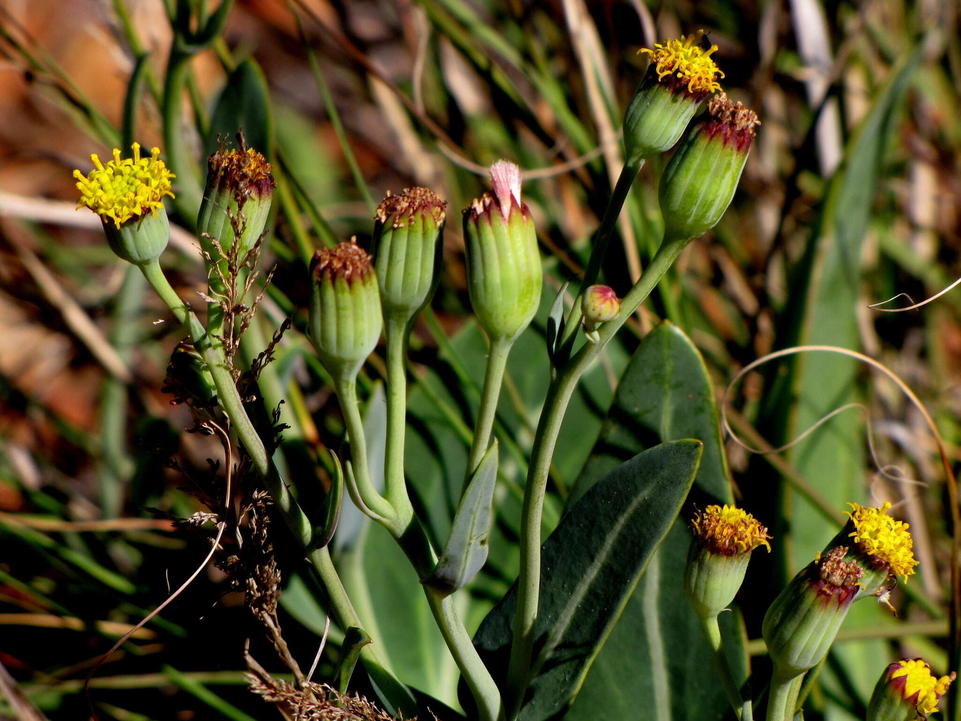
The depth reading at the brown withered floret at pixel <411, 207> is 15.9 centimeters.
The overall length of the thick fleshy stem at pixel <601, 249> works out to 2.9 centimeters.
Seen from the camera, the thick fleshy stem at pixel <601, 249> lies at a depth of 16.6 centimeters.
